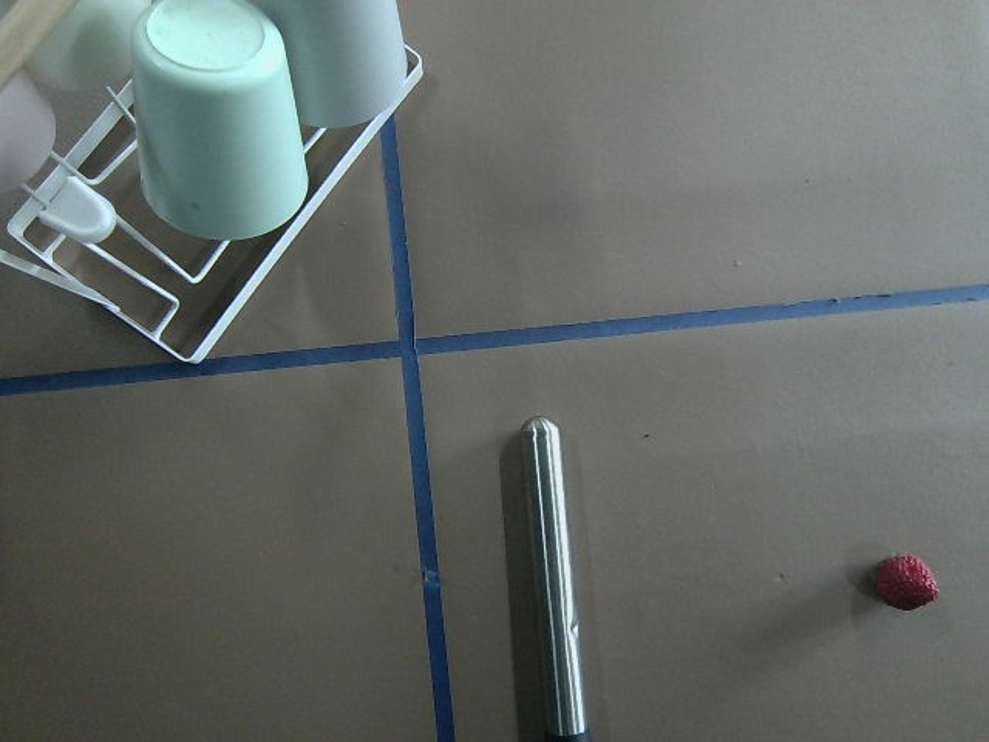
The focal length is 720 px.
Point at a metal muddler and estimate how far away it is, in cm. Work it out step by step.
Position in the image: (541, 436)
Endpoints: (534, 581), (573, 578)
Size in pixels = sqrt((573 - 534)^2 + (581 - 578)^2) = 39 px
Actual size: about 2.2 cm
Depth = focal length * actual size / size in pixels = 720 * 2.2 / 39 = 40.6 cm
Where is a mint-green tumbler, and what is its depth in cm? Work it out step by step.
Position in the image: (221, 155)
Endpoints: (138, 124), (295, 112)
Size in pixels = sqrt((295 - 138)^2 + (124 - 112)^2) = 157 px
Actual size: about 6.3 cm
Depth = focal length * actual size / size in pixels = 720 * 6.3 / 157 = 28.9 cm
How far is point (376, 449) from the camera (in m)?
0.417
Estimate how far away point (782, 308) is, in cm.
44.2
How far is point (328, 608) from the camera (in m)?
0.406
